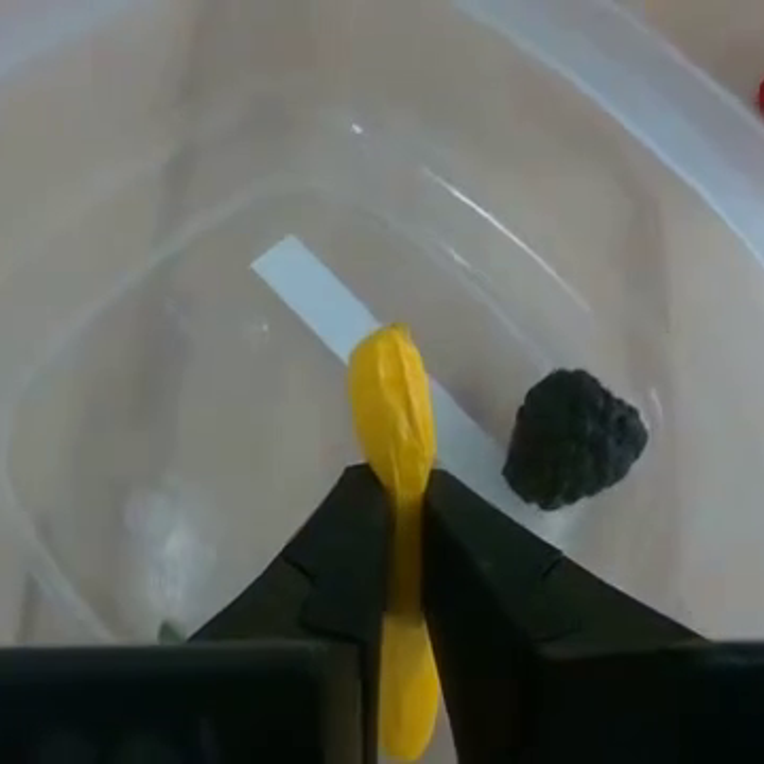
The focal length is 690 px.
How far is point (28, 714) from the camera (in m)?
0.036
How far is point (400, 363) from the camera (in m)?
0.107
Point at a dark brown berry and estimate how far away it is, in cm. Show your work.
Pixel: (576, 436)
Edge pixels: (524, 501), (608, 391)
Apparent size = √((608 - 524)² + (501 - 391)²) = 138 px
True size ≈ 2.6 cm
Distance from the camera = focal length · true size / apparent size = 690 · 2.6 / 138 = 13.0 cm
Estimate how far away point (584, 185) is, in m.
0.169
